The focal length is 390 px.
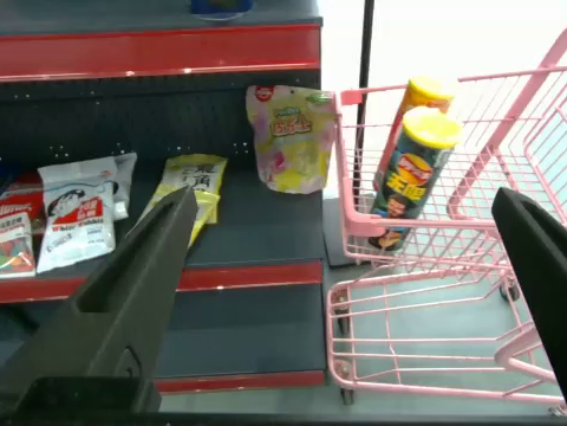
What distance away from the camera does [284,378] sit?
95.7 centimetres

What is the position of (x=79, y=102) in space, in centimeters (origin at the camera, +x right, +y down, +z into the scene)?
(-39.5, -21.5, 78.7)

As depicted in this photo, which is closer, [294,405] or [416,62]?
[294,405]

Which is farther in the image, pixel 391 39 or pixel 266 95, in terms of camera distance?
pixel 391 39

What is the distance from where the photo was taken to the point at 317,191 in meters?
0.78

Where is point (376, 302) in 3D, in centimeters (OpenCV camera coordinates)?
(28.2, 27.2, 116.5)

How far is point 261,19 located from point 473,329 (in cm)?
106.5

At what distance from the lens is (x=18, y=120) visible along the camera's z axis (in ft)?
2.69

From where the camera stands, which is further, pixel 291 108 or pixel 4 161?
pixel 4 161

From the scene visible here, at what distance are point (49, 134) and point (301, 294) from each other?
0.69 m

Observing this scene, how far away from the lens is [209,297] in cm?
107.8

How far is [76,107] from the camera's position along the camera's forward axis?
79.4cm

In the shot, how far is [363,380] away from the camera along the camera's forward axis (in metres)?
1.00

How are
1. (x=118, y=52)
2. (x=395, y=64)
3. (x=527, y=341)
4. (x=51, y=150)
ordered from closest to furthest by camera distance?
(x=118, y=52) < (x=527, y=341) < (x=51, y=150) < (x=395, y=64)

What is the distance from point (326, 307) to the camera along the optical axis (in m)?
1.04

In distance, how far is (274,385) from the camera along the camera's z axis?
3.218 ft

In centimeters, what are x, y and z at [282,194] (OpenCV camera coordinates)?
(0.0, -3.6, 79.0)

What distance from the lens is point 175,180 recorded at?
807 mm

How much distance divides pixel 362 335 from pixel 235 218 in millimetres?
572

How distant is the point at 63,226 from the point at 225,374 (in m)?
0.50

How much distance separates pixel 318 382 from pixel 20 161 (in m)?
0.85

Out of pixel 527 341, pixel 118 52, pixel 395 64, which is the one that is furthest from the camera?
pixel 395 64

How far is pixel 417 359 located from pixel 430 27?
2.27 meters
